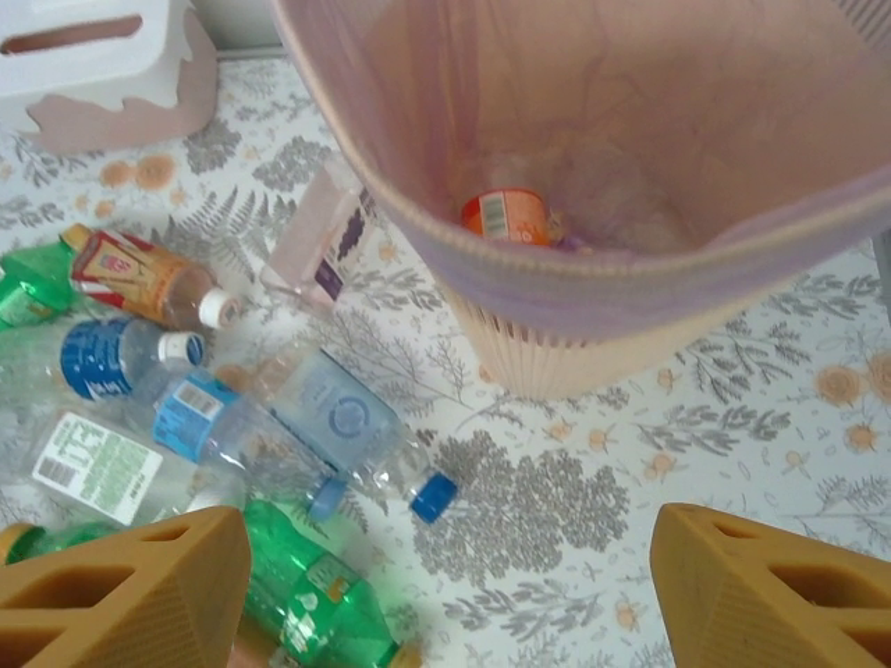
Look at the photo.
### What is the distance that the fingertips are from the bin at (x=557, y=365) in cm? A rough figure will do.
18 centimetres

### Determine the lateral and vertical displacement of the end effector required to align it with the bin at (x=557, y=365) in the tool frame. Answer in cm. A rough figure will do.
right by 5 centimetres, then down by 6 centimetres

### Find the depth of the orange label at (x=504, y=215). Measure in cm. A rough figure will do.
35 centimetres

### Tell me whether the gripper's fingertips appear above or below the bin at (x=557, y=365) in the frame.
below

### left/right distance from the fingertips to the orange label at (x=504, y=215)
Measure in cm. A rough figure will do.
right by 4 centimetres

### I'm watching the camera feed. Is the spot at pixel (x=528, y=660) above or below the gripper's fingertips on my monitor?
below

